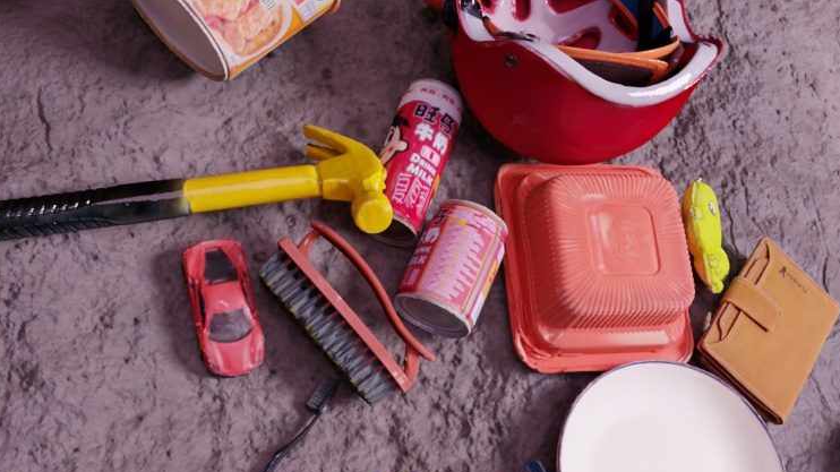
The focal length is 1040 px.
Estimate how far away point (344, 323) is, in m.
0.76
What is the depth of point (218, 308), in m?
0.77
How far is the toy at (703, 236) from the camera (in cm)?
89.0
